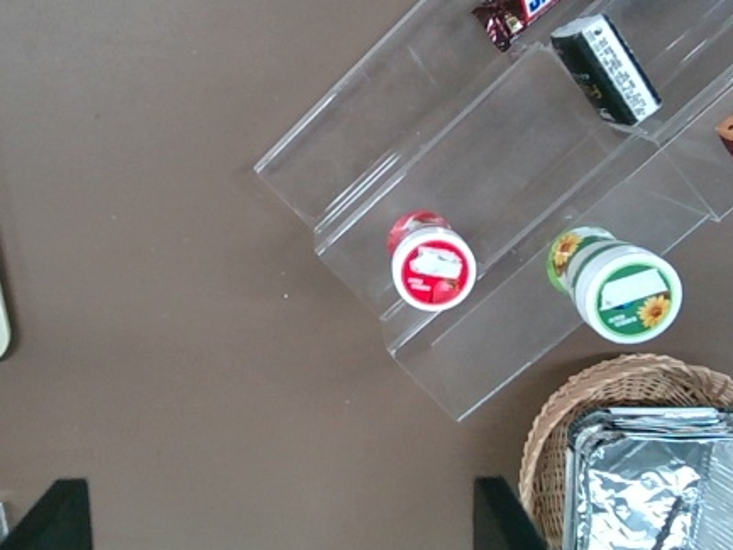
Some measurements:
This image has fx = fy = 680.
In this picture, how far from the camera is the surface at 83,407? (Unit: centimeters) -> Close to 64.9 centimeters.
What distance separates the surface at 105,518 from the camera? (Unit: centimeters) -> The surface at 105,518 sits about 68.6 centimeters away.
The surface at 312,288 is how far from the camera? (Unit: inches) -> About 24.4 inches from the camera.
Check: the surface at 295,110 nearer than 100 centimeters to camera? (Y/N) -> Y
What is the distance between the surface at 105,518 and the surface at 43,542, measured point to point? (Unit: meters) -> That's roughly 0.638 meters.
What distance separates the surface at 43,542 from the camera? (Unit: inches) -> 4.6 inches.
